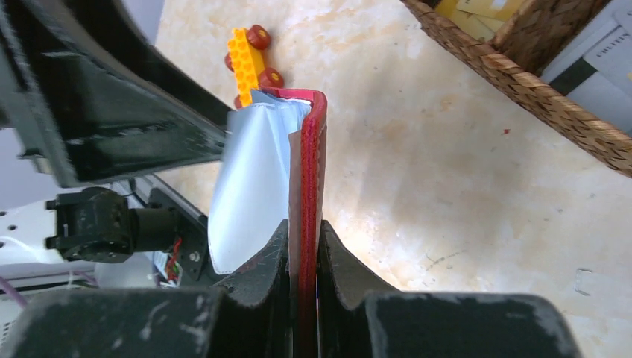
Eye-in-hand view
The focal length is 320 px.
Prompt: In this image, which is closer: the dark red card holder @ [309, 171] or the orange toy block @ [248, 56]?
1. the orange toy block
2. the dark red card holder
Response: 2

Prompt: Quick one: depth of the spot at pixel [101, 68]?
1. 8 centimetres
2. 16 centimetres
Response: 2

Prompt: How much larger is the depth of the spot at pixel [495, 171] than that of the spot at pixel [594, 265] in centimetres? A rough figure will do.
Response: 4 centimetres.

